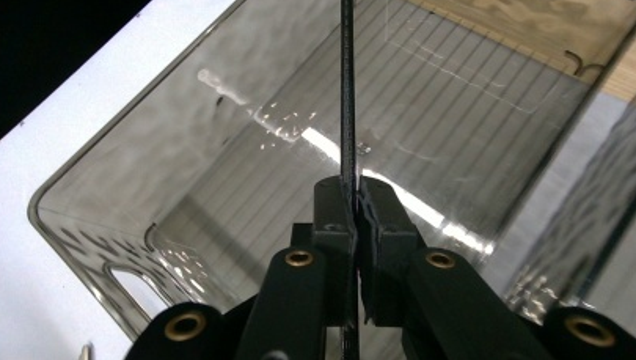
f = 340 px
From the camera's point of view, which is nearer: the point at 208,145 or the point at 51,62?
the point at 208,145
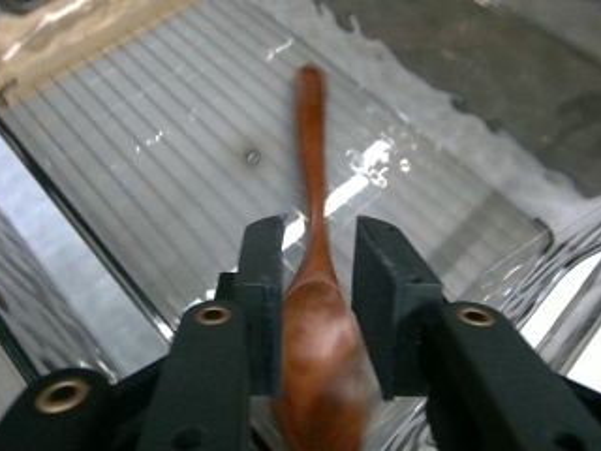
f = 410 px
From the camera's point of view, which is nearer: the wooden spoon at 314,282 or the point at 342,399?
the point at 342,399
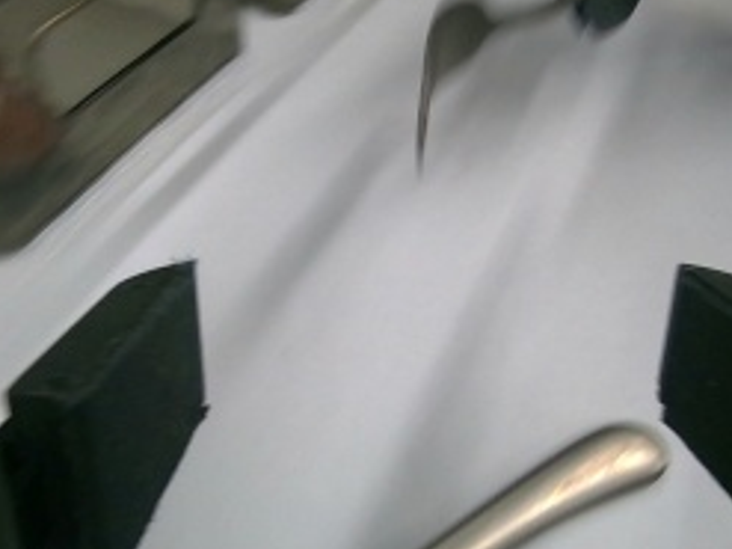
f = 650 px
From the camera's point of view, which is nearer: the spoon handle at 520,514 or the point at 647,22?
the spoon handle at 520,514
